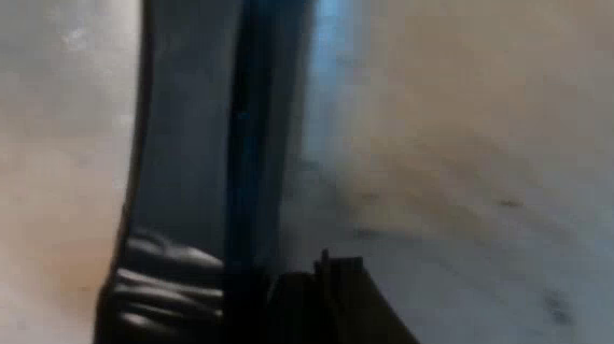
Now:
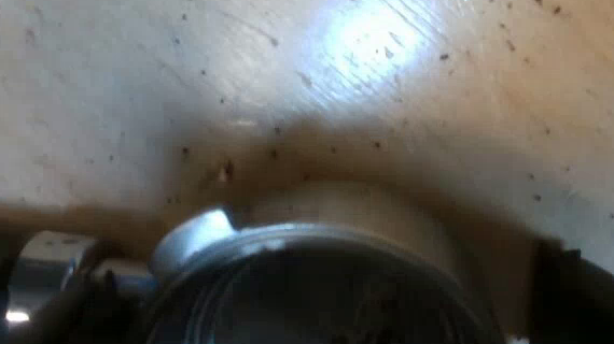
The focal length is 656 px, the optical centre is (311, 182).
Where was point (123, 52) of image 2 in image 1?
out of view
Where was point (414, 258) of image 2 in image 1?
out of view
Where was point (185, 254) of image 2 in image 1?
out of view
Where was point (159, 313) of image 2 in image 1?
out of view
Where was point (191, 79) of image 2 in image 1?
out of view
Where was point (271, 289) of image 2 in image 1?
out of view
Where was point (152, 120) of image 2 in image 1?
out of view
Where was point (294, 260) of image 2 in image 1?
out of view
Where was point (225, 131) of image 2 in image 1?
out of view
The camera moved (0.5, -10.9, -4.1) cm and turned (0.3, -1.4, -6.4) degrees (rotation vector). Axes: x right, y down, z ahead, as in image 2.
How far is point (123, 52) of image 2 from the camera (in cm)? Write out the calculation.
Same point in image 1: out of view, so can't triangulate
Depth: about 12.1 cm
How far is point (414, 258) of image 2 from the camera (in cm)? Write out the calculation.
Same point in image 1: out of view, so can't triangulate
Depth: about 9.7 cm
